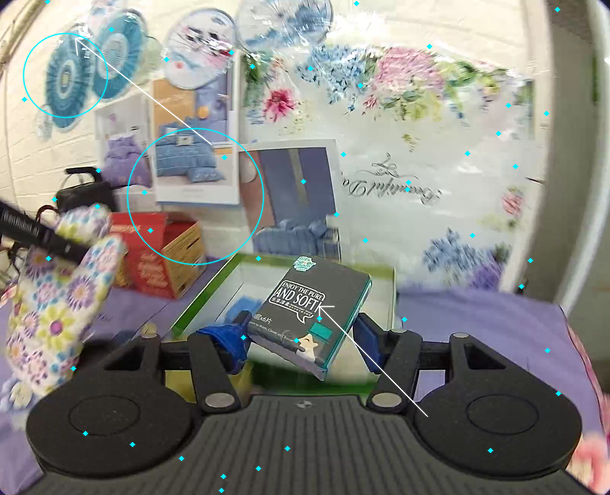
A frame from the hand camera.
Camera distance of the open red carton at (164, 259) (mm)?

446

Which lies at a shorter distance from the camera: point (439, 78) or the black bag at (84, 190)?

point (439, 78)

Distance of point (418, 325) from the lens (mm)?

410

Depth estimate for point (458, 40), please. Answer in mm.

292

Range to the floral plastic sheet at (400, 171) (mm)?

407

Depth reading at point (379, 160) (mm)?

410

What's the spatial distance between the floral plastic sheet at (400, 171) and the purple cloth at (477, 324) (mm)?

274

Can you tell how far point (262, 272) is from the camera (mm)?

507

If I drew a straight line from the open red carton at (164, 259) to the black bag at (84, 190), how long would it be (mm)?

284

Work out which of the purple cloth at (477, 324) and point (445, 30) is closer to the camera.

point (445, 30)

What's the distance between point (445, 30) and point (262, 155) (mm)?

362

